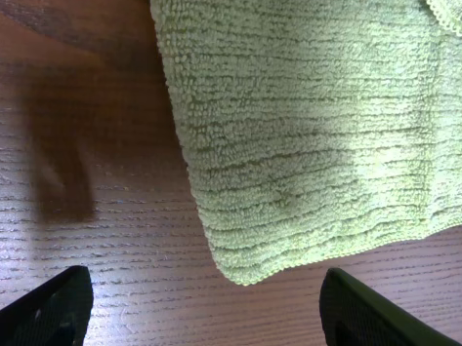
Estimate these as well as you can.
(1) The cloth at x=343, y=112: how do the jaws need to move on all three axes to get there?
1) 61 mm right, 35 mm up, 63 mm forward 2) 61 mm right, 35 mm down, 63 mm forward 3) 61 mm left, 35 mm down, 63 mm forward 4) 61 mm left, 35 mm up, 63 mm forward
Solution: 1)
